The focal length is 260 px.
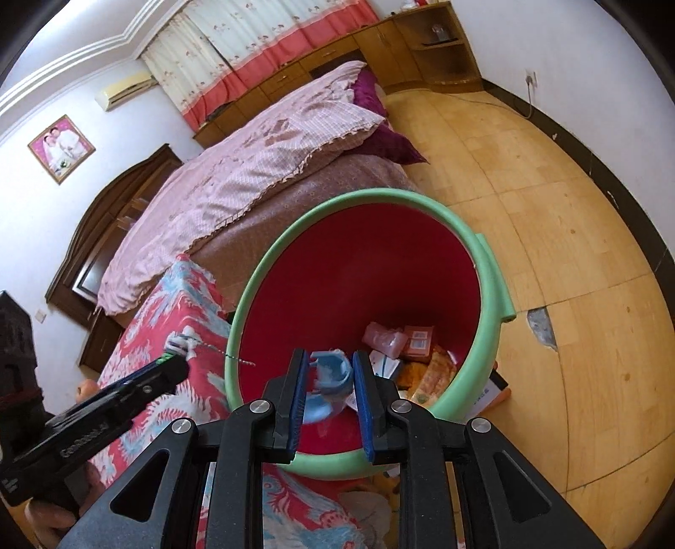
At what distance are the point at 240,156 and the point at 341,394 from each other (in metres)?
1.095

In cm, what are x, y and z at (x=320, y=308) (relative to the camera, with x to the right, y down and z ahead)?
(-1.4, 2.5, 33.0)

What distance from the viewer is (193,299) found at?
32.9cm

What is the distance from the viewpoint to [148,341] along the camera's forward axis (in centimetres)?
31.4

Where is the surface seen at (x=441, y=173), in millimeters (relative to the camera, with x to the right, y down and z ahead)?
(496, -520, 1021)

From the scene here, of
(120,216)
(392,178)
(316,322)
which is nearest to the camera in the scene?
(316,322)

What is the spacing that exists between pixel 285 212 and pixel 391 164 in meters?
0.273

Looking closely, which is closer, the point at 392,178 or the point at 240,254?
the point at 392,178

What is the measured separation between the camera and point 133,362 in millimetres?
314

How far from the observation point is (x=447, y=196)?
0.931m

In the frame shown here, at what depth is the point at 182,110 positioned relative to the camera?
236.9cm

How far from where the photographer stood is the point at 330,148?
486 millimetres

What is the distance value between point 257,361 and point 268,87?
9.861 feet

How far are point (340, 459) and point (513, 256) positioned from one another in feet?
2.600

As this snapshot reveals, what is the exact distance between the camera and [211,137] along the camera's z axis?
2.640m

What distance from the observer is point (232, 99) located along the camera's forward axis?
231.4 cm

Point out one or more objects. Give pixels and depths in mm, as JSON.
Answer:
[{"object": "bin", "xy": [492, 291], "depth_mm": 134}]

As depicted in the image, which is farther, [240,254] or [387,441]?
[240,254]
